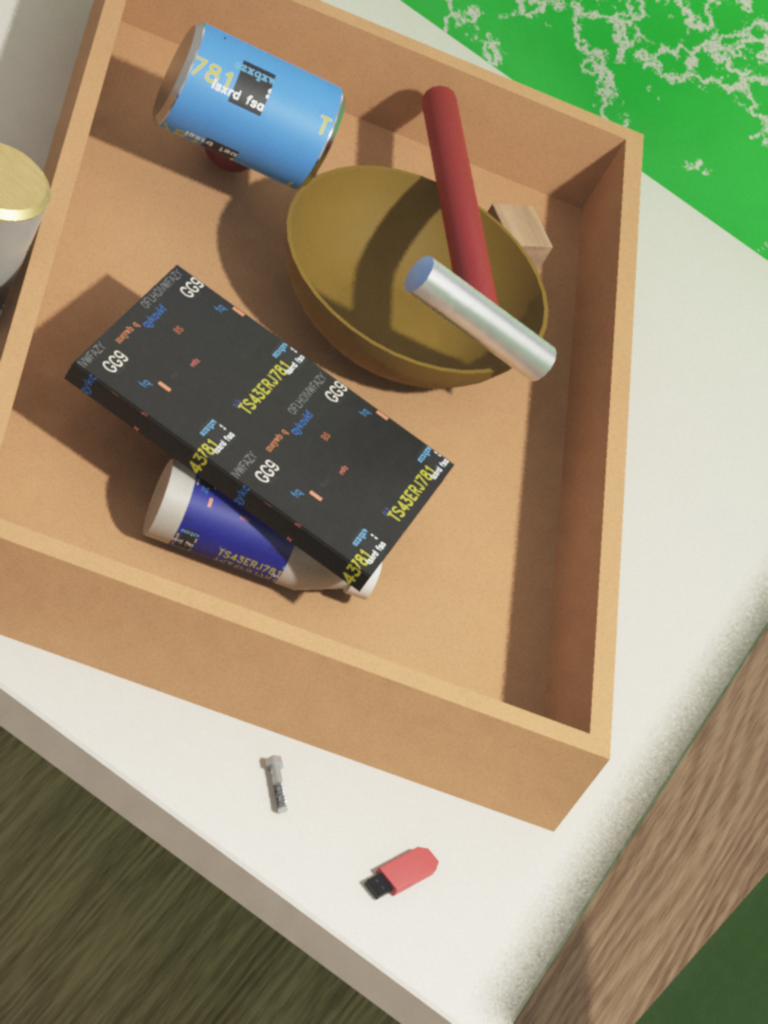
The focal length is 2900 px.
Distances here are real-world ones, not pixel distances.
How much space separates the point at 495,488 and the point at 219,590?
24.3 cm

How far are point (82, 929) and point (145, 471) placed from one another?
1.005 metres

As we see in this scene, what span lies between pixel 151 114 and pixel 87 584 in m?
0.503

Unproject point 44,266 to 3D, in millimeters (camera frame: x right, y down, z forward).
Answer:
(-205, -148, 1753)

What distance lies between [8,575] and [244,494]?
6.46 inches

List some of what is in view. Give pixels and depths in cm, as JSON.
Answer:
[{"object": "hammer", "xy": [468, 252], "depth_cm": 188.7}, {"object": "bowl", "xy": [369, 263], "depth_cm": 198.6}]

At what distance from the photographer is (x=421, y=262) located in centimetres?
182.9

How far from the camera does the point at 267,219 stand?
1.984 metres

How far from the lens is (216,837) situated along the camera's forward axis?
63.72 inches

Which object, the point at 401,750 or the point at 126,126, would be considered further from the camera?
the point at 126,126

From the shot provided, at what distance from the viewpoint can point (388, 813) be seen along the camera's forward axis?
1.681 m

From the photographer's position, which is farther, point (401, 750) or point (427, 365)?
point (427, 365)

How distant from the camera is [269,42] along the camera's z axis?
2.062 metres

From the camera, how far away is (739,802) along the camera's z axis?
10.318ft

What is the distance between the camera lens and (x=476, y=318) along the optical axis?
183.4cm

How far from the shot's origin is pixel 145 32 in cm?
206.4

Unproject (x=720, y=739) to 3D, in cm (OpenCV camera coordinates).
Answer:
(37.1, 25.1, 319.7)

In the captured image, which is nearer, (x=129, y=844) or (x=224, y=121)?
(x=224, y=121)
